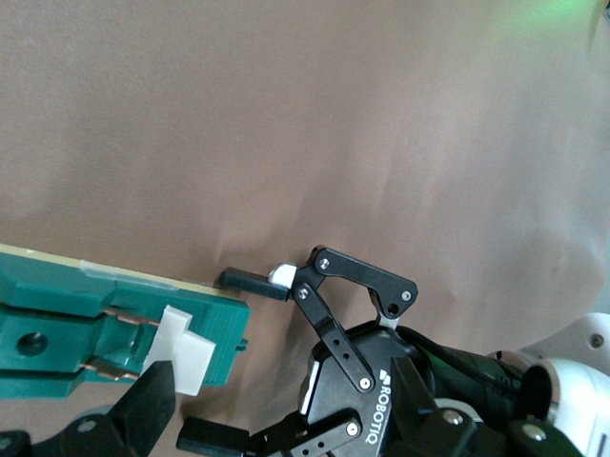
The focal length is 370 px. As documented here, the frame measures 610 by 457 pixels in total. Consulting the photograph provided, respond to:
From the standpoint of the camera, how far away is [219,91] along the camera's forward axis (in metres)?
0.193

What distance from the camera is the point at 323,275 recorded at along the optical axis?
19.8 centimetres

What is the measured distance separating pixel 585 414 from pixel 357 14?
247 millimetres

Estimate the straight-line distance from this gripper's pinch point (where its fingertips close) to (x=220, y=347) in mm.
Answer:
40

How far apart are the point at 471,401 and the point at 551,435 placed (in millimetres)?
103

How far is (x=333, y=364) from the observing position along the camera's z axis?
0.638ft

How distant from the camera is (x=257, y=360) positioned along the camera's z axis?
235mm

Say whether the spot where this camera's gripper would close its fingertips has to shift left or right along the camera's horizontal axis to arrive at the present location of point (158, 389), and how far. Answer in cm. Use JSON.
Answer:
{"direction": "left", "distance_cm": 4.3}

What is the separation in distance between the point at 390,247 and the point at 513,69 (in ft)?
0.677

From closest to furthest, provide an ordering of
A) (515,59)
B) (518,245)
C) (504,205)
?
(515,59) → (504,205) → (518,245)

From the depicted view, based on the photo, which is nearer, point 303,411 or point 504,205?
point 303,411

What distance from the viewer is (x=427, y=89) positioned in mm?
276

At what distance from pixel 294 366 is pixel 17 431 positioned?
0.172 m

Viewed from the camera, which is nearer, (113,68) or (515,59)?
(113,68)

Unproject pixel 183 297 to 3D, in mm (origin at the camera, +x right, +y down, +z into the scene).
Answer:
(-57, 31, 171)

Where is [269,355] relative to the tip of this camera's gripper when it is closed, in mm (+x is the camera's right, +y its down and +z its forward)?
(-14, 22, 75)

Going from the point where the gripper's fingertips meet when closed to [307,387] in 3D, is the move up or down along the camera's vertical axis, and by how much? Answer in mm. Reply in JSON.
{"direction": "down", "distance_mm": 24}

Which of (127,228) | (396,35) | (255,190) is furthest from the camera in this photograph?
(396,35)

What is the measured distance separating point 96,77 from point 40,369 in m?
0.122

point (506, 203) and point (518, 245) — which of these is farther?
point (518, 245)

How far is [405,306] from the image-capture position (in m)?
0.200

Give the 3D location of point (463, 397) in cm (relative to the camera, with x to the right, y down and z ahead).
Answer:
(8.0, 8.6, 18.8)

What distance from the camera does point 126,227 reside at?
0.588 ft

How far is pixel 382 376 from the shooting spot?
7.75 inches

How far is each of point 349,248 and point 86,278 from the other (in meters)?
0.164

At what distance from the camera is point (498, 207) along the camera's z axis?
1.171ft

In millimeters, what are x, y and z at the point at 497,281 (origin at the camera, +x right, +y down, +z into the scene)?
(196, 53, 378)
